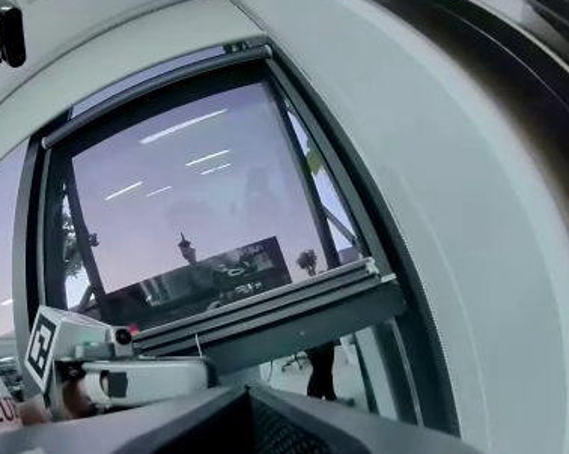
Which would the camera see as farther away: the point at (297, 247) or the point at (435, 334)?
point at (297, 247)

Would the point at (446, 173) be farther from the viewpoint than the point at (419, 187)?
nope

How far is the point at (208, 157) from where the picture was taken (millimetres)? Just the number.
605

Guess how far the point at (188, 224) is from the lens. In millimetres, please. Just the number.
521

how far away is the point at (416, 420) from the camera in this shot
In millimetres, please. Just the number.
418

